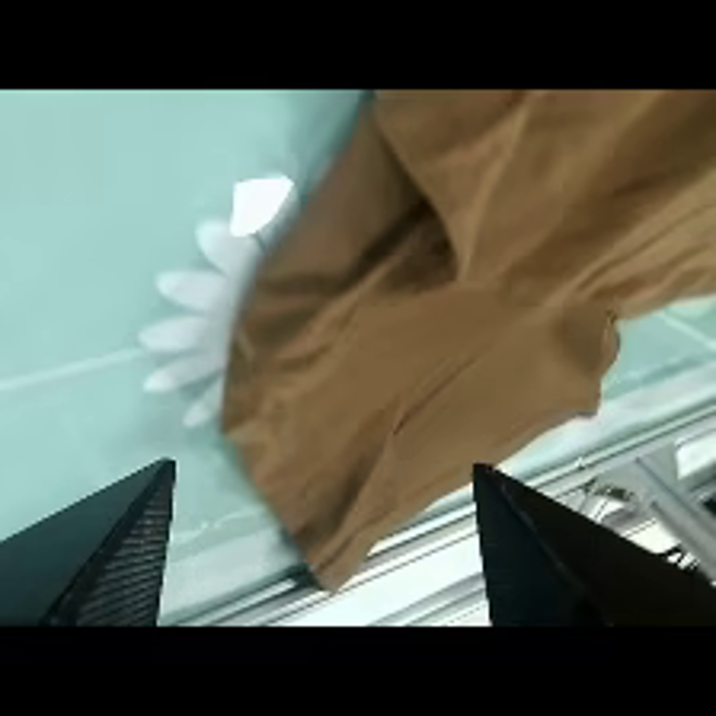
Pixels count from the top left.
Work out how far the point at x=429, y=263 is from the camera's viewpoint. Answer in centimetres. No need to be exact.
around 27 cm
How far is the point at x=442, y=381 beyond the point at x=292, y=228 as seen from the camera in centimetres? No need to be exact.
around 10 cm
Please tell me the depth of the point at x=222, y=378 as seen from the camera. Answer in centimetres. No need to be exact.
around 27 cm
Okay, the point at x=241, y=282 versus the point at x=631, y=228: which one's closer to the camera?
the point at x=241, y=282
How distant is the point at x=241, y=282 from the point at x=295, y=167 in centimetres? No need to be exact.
around 4 cm
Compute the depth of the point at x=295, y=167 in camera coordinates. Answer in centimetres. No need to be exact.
around 23 cm
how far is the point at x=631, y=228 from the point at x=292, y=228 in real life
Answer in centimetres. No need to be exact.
around 14 cm
